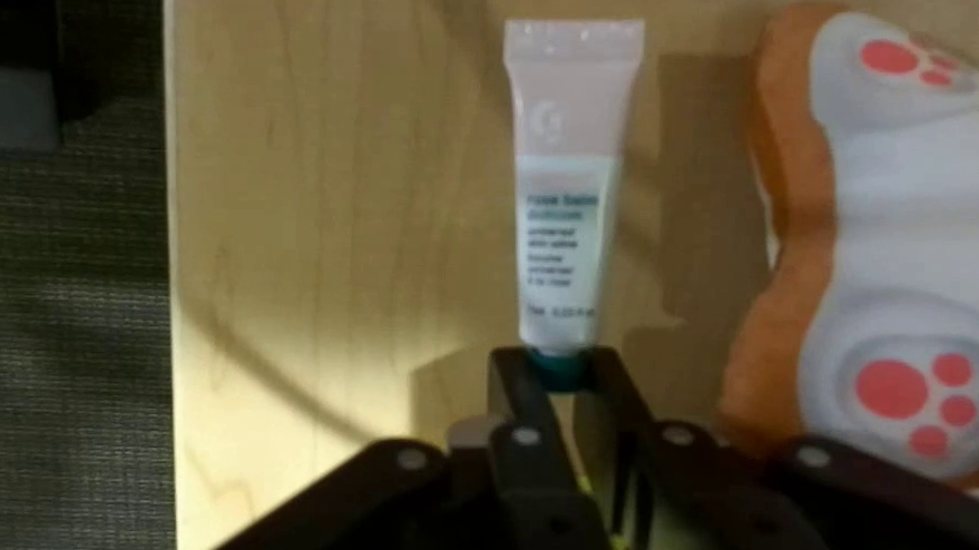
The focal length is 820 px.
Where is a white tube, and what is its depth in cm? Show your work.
Position in the image: (571, 193)
Opposite edges: (574, 21), (574, 351)
Apparent span = 351 - 21 = 330 px
Real span ≈ 6.0 cm
Depth = focal length · real span / apparent span = 820 · 6.0 / 330 = 14.9 cm
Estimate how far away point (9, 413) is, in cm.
104.0
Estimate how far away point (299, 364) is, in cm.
19.7
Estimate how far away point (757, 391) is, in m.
0.136
